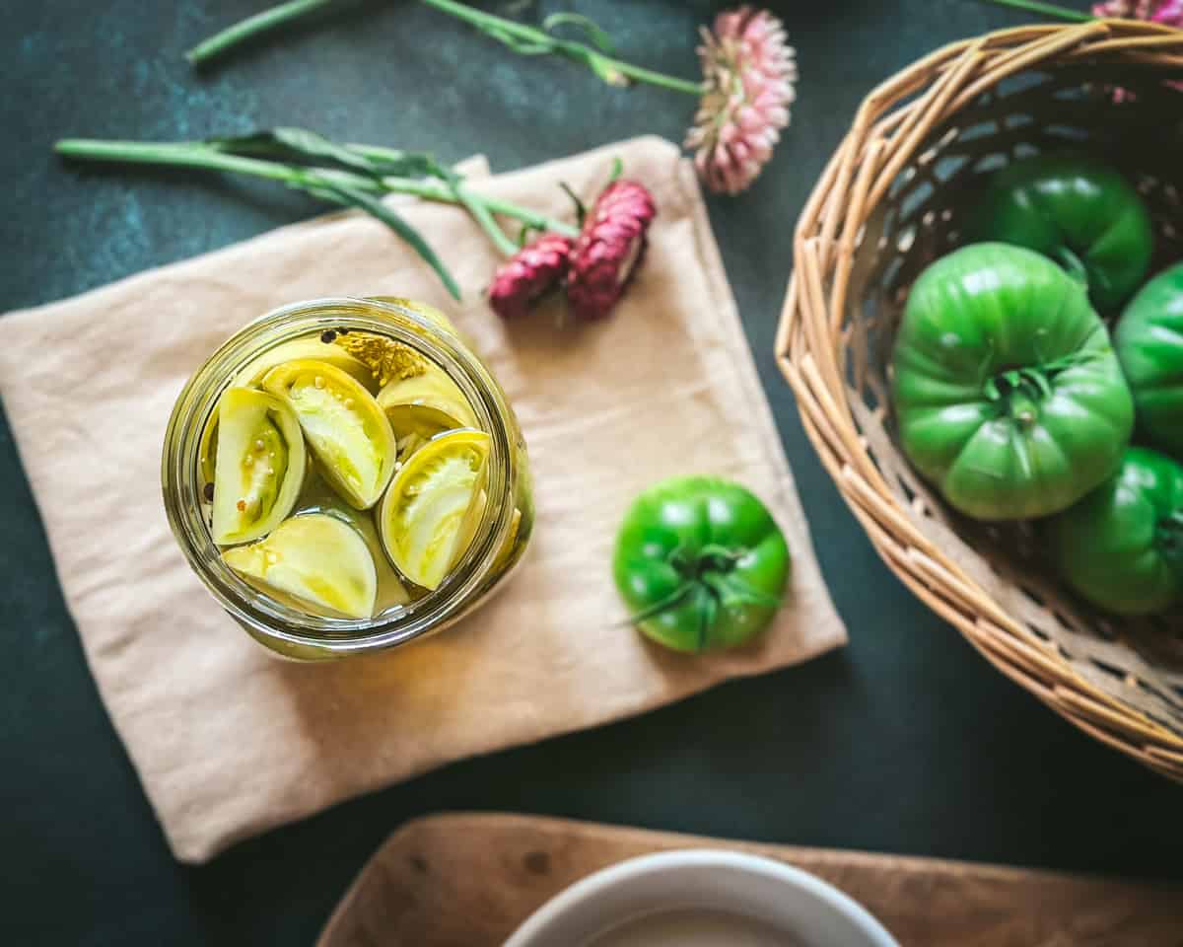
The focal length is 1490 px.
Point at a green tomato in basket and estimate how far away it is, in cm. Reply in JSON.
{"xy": [1008, 385], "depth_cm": 45.2}
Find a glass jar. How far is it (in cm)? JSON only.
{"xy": [391, 620], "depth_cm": 36.7}
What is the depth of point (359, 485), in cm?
35.7
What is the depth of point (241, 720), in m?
0.48
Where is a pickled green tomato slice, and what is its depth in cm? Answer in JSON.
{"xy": [434, 505], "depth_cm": 35.4}
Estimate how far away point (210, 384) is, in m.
0.37
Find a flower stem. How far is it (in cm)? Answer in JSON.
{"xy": [309, 178], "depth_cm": 48.5}
